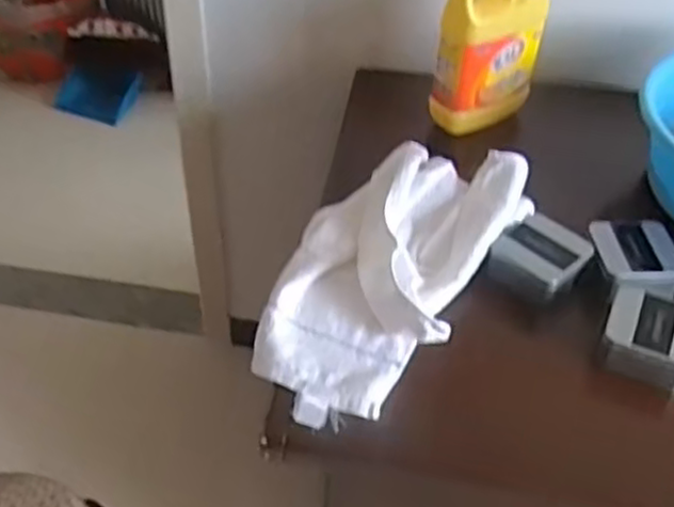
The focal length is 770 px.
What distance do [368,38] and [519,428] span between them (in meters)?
0.686

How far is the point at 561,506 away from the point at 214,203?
35.95 inches

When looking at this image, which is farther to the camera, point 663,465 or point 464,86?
point 464,86

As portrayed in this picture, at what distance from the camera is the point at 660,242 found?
0.890 metres

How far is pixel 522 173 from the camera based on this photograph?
0.917 metres

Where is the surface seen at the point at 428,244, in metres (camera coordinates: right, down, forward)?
(0.106, -0.010, 0.909)

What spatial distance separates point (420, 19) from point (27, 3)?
1.791m

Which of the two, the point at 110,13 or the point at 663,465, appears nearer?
the point at 663,465

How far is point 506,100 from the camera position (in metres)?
1.104

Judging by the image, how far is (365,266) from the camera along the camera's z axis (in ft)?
2.837

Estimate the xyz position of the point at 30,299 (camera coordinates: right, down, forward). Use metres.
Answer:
(-0.805, 0.120, 1.968)

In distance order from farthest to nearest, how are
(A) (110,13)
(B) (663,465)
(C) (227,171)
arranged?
1. (A) (110,13)
2. (C) (227,171)
3. (B) (663,465)

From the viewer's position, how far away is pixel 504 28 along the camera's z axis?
101.4 centimetres

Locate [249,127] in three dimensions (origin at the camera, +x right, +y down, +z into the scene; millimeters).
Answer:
(-162, -232, 1407)

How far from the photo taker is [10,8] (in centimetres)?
249.2

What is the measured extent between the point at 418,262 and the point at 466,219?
76 mm

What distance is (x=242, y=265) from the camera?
1.617 m

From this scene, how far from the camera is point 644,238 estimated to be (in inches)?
35.33

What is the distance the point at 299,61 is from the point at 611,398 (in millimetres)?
766

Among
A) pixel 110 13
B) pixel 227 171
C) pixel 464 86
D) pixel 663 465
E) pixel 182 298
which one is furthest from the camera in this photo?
pixel 110 13

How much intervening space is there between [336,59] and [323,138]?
0.151 metres

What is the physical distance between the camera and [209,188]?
154.5 cm

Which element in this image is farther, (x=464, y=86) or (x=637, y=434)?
(x=464, y=86)
